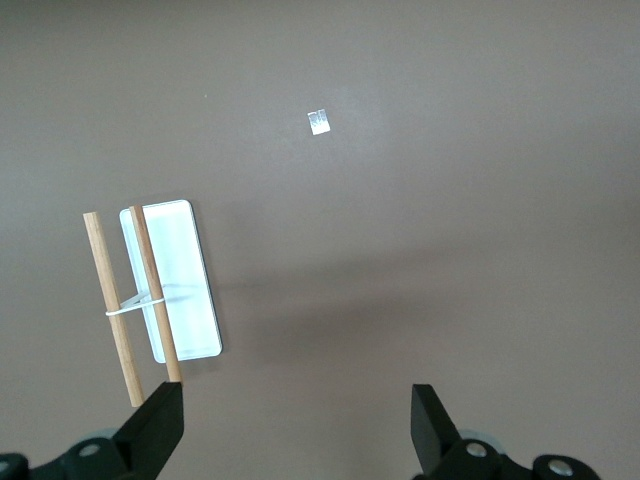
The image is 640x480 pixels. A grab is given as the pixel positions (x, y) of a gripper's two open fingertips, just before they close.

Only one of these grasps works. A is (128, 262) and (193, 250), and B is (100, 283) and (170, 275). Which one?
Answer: B

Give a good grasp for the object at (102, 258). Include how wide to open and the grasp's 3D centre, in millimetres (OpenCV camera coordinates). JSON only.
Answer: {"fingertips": [[101, 292], [145, 283]], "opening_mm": 59, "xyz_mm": [-245, 54, 473]}

